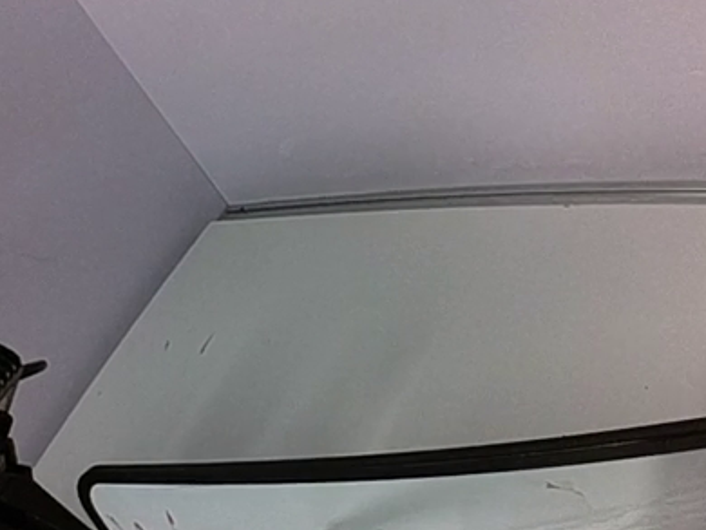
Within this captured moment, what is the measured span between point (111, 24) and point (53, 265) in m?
0.29

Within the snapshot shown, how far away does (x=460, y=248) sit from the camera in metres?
0.54

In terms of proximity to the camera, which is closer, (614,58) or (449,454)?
(449,454)

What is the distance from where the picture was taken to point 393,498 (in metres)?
0.15

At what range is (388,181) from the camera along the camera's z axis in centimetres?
66.9

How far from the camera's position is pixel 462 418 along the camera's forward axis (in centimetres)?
41.0

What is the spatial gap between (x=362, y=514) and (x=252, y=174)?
65.4 centimetres

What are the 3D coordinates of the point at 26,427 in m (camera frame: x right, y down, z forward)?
(-0.369, 0.178, 0.620)

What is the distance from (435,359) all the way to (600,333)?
0.12 metres

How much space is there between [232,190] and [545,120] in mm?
448

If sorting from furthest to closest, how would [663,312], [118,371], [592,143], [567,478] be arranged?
[118,371] > [592,143] > [663,312] > [567,478]

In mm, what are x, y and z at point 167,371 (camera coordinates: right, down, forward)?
(-190, 108, 613)

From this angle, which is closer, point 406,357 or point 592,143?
point 406,357

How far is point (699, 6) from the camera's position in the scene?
1.232 ft

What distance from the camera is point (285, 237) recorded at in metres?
0.69

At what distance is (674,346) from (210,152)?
0.60m

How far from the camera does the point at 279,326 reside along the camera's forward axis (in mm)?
580

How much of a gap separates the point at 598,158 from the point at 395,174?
0.22 meters

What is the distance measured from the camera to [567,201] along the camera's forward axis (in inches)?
20.73

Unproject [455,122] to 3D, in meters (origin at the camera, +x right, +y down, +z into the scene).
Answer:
(0.095, -0.134, 0.568)

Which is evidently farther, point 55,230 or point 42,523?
point 55,230

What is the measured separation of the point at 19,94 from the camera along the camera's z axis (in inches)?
24.28

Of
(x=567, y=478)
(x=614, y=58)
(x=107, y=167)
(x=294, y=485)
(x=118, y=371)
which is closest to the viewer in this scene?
(x=567, y=478)
